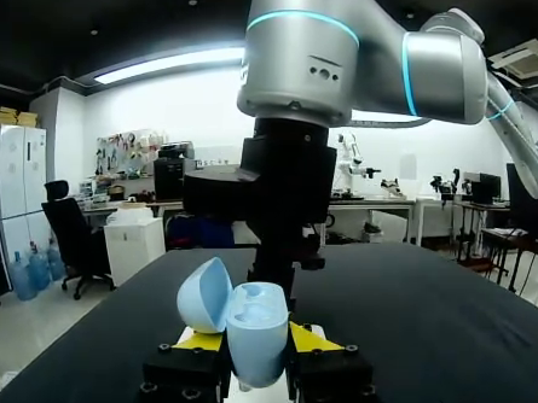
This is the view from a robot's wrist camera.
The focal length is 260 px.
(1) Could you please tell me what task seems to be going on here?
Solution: Robotic handling of an earbud case
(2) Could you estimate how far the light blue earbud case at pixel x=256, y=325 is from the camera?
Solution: 9.3 cm
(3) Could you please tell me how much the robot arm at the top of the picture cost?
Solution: I'm afraid the photo can't tell me the robot arm's price.
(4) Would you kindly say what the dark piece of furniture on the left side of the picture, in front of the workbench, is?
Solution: A black office chair
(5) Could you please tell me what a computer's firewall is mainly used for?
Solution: Blocking unwanted network traffic
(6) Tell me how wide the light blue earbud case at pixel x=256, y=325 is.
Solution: 2.3 cm
